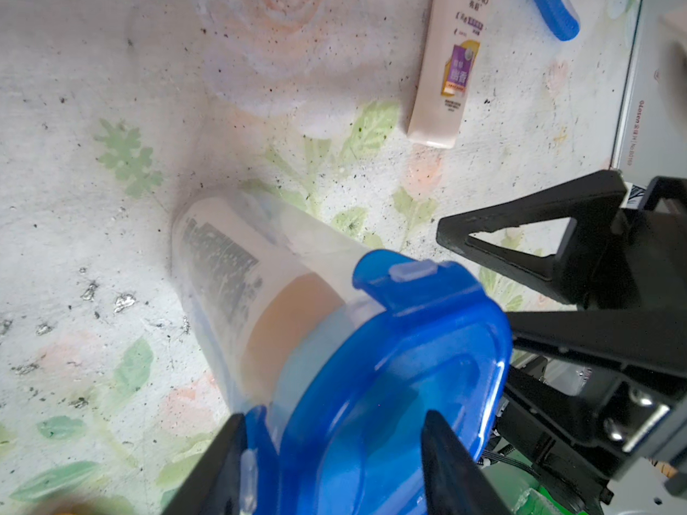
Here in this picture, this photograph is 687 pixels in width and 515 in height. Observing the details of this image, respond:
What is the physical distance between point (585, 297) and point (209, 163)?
0.20 meters

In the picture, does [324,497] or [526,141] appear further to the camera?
[526,141]

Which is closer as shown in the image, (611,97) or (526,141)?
(526,141)

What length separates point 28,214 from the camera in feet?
0.50

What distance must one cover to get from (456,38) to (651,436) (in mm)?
207

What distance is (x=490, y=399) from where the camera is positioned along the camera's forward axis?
0.390 ft

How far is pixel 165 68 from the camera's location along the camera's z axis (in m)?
0.16

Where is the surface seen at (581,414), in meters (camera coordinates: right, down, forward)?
(0.087, 0.053, 0.142)

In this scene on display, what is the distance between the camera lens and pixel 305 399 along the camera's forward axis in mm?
83

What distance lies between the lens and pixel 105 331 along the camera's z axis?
0.19 meters

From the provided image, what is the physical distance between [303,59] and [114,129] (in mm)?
100

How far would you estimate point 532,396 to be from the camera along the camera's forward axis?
0.470ft

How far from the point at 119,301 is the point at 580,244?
0.23m

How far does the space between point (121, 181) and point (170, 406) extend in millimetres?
131

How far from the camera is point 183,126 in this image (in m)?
0.17

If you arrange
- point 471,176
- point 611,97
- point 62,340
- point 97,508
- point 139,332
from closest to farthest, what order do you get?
point 62,340 < point 139,332 < point 97,508 < point 471,176 < point 611,97

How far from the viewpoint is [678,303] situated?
121 mm

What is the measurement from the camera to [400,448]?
0.339 ft

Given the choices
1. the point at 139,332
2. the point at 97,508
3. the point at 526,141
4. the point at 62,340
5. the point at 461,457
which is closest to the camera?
the point at 461,457

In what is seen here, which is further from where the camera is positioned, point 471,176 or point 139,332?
point 471,176

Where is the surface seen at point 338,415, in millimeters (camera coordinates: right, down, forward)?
(-1, 31, 81)

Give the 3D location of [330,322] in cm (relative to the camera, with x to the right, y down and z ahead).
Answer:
(-0.3, 1.4, 9.1)

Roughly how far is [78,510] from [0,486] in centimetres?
4.5
